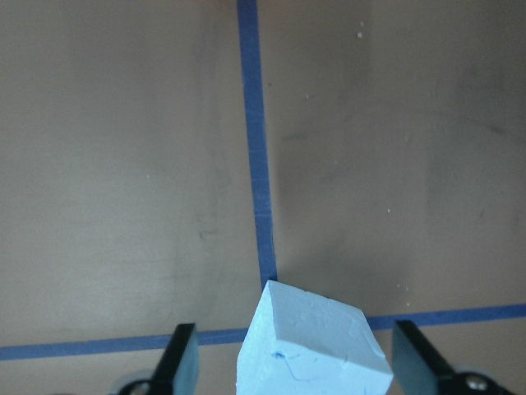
gripper-frame offset to the block @ (311,350)? Tell me briefly.
It needs 0.9cm right, 1.2cm down and 1.2cm forward.
